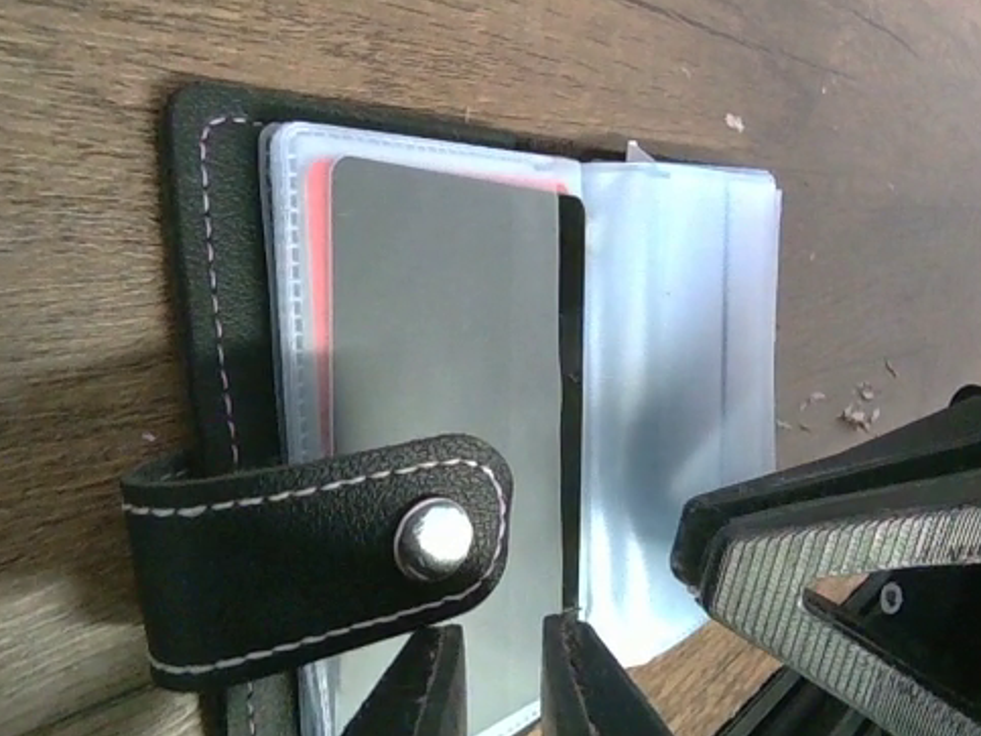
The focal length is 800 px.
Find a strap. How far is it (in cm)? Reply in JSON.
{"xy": [277, 568], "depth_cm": 8.2}
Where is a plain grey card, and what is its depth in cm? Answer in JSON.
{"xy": [443, 281], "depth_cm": 11.3}
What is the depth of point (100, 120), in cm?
8.5
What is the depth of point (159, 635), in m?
0.079
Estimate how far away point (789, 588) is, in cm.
12.5
